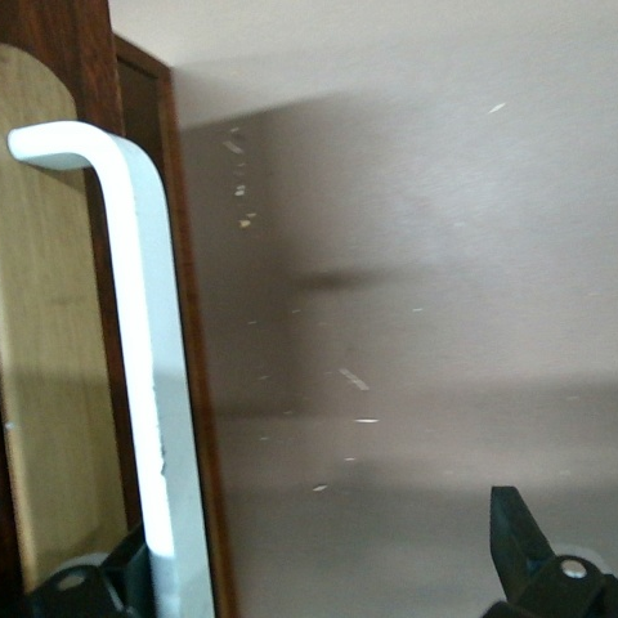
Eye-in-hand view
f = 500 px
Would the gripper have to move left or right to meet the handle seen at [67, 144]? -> left
